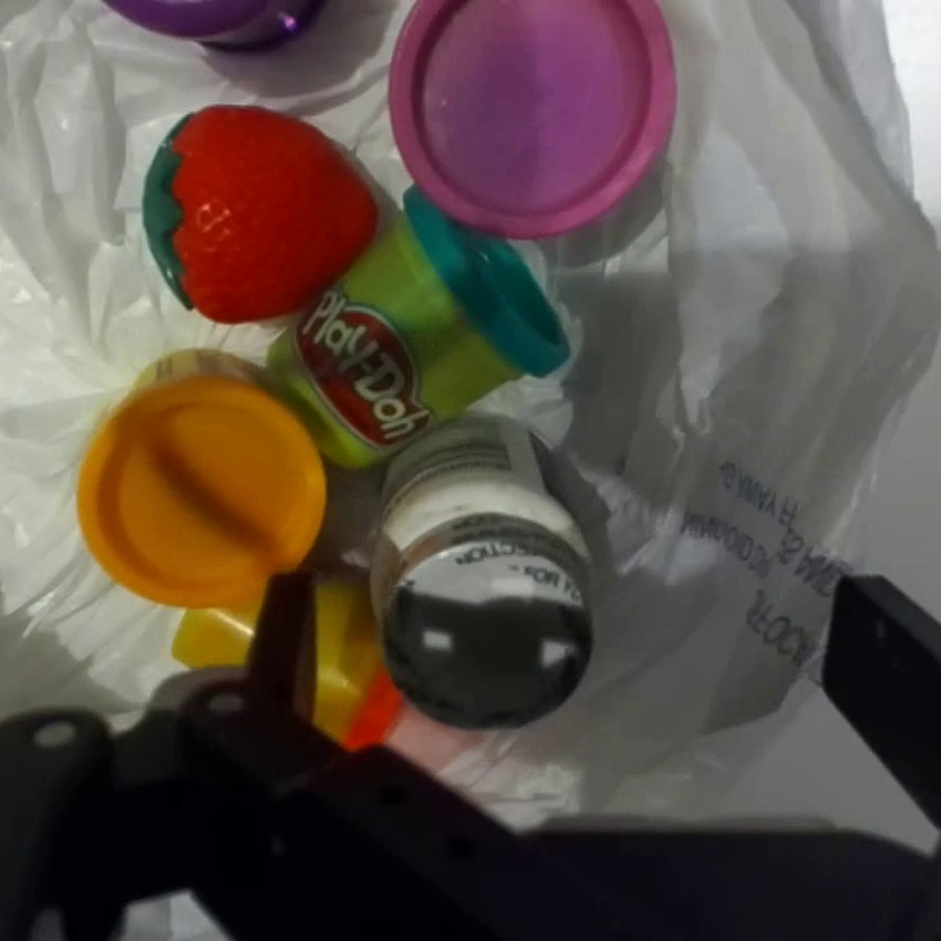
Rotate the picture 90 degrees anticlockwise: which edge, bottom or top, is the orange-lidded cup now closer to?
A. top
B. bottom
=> B
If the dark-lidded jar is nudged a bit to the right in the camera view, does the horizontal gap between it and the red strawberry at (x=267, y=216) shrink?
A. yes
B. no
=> B
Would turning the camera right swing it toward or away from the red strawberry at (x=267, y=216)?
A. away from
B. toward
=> A
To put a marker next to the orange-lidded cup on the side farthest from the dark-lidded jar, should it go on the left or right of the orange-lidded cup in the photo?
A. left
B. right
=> A
